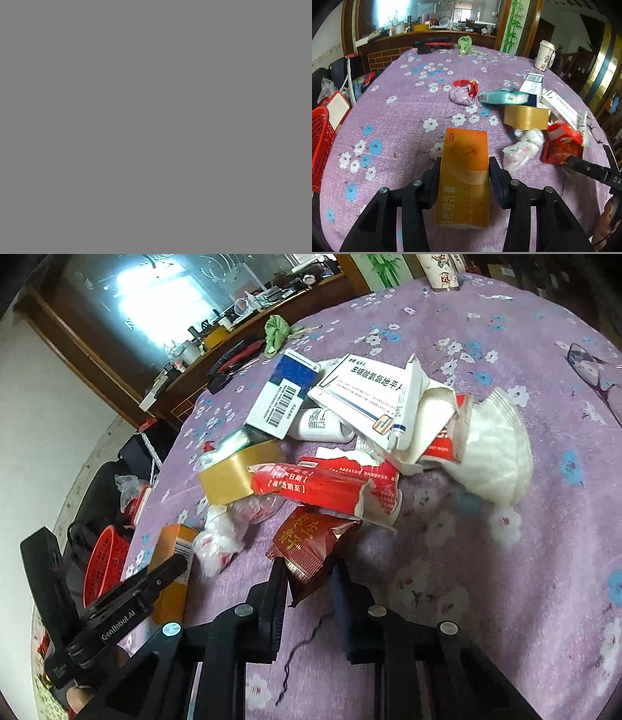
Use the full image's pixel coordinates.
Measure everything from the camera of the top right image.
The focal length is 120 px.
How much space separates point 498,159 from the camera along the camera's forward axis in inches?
5.99

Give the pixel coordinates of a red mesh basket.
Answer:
[319, 145]

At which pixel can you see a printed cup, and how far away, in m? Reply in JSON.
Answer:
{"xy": [544, 56], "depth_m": 0.450}

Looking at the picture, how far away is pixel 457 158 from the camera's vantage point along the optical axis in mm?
107

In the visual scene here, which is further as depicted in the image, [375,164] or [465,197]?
[375,164]

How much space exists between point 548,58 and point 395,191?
76.3 centimetres

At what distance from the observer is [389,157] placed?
0.423 ft

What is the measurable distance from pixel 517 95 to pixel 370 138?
0.779ft

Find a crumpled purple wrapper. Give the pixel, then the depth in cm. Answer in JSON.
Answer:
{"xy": [463, 93], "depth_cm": 19.6}

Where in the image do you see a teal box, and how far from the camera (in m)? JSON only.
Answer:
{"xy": [502, 96], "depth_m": 0.163}

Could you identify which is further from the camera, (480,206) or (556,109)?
(556,109)

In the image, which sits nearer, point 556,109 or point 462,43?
point 556,109

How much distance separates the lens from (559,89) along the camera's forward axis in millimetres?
382

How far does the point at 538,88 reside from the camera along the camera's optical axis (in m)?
0.179

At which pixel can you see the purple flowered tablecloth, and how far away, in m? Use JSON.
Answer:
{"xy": [399, 120], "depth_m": 0.170}

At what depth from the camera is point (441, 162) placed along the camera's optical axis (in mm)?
103

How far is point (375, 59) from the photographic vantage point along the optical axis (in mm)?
669

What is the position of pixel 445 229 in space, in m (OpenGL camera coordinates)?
(-0.021, -0.104, -0.089)

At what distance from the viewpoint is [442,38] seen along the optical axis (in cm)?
43.6

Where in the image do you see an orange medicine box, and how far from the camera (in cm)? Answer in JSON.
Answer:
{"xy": [464, 184], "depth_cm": 9.4}

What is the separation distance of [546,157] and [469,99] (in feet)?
0.527

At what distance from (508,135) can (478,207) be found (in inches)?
4.91

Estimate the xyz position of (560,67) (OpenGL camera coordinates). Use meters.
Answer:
(2.463, 1.606, -2.071)
